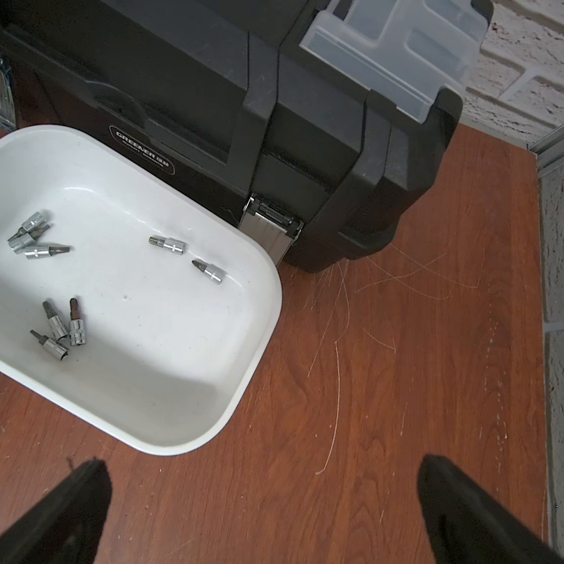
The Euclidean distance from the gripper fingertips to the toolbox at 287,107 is 16.7 centimetres.
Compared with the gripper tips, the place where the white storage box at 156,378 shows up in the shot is higher.
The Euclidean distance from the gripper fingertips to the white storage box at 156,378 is 21.3 centimetres.
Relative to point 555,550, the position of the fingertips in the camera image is higher.
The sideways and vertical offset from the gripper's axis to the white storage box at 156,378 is 9.7 centimetres left and 10.2 centimetres down.
